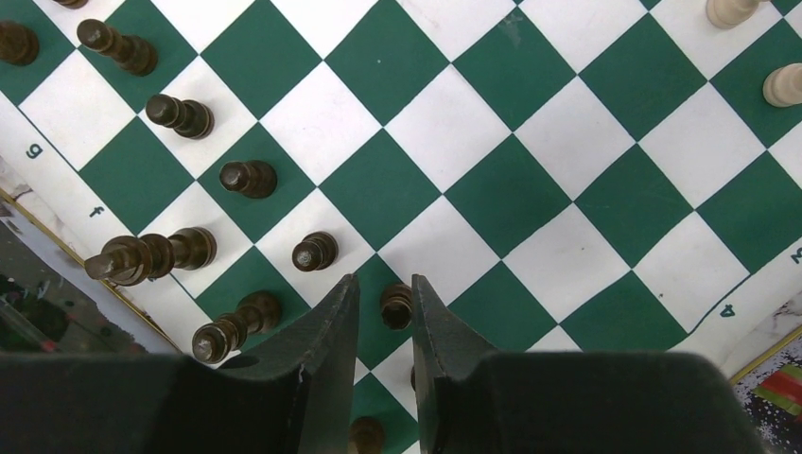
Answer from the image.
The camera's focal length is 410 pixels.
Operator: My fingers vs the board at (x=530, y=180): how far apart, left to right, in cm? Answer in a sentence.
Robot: The TCP must translate sideways to align with the board at (x=530, y=180), by 5.9 centimetres to the right.
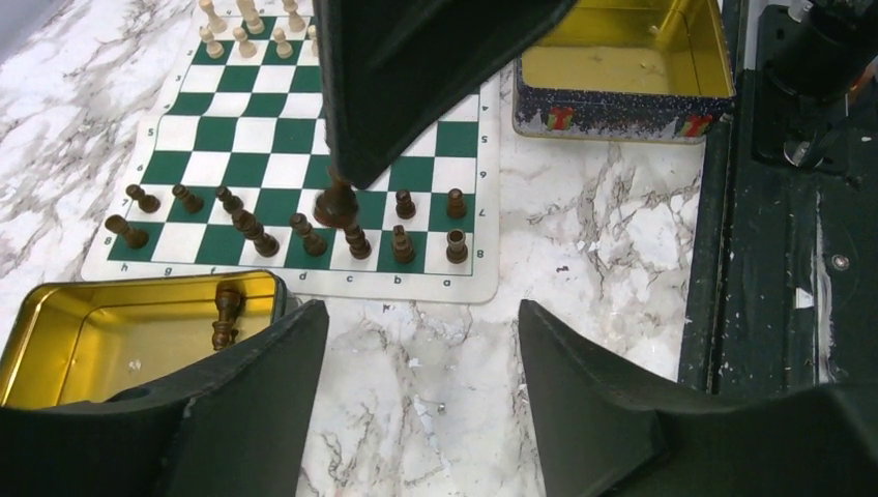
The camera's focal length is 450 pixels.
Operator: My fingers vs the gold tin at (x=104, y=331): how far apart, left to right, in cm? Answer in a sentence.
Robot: The TCP must translate sideways to align with the gold tin at (x=104, y=331), by 24.8 centimetres to the left.
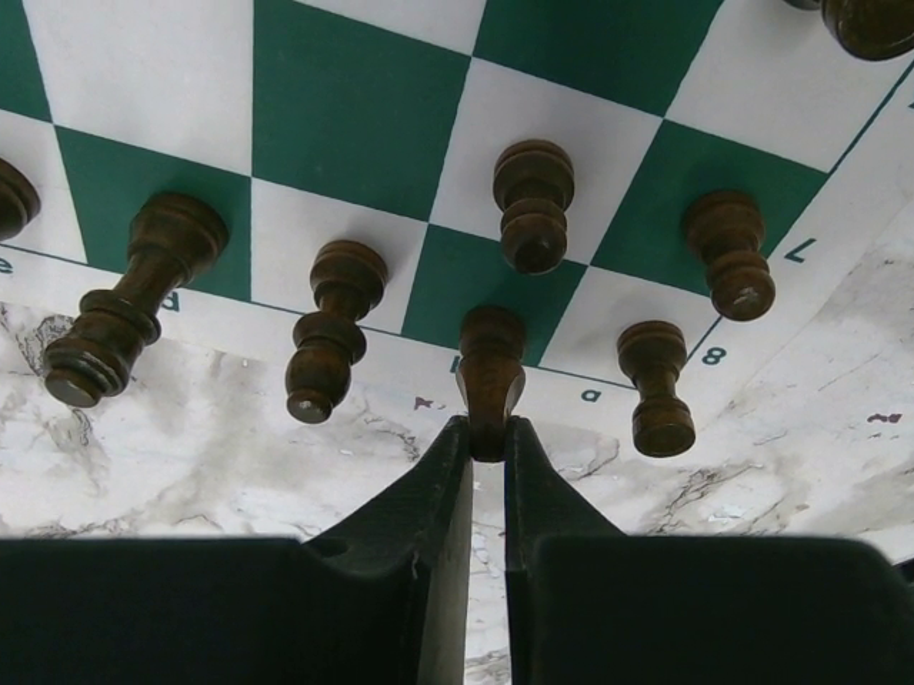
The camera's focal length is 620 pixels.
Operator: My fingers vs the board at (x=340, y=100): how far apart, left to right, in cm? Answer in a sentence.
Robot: The TCP must translate sideways to align with the board at (x=340, y=100), by 2.6 centimetres to the left.
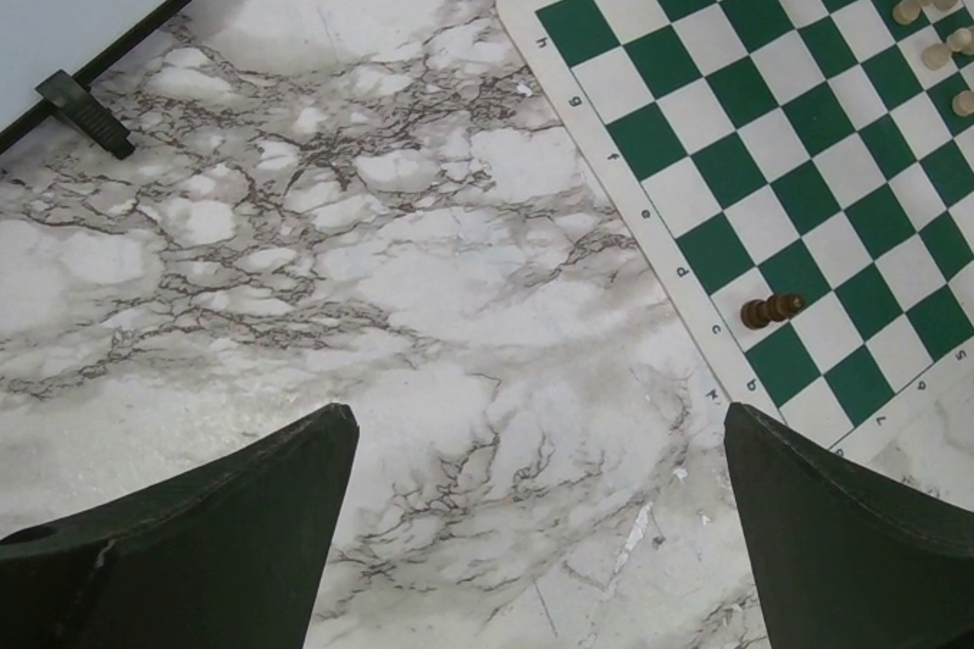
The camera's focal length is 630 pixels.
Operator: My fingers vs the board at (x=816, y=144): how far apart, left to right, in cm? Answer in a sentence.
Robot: The TCP must translate sideways to align with the board at (x=816, y=144), by 16.2 centimetres to the right.
